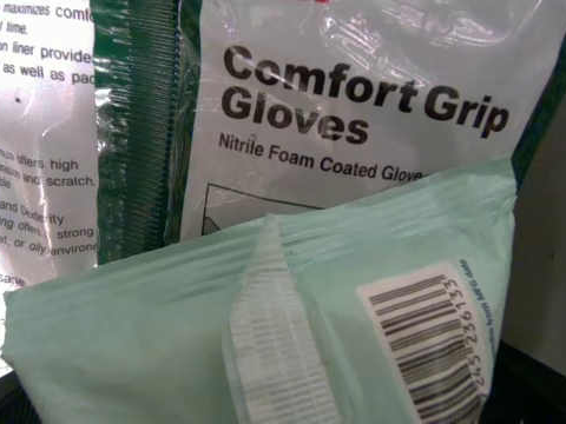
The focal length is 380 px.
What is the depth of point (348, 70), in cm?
8.1
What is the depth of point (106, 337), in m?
0.064
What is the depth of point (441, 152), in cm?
8.5
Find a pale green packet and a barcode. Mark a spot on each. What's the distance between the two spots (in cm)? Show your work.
Pale green packet: at (119, 330), depth ~ 6.4 cm
Barcode: at (421, 310), depth ~ 6.5 cm
Offset in the image plane ~ 5.1 cm
Depth offset = 6.5 - 6.4 = 0.1 cm
Straight-line distance = sqrt(offset in the image plane**2 + depth offset**2) = sqrt(5.1**2 + 0.1**2) = 5.1 cm
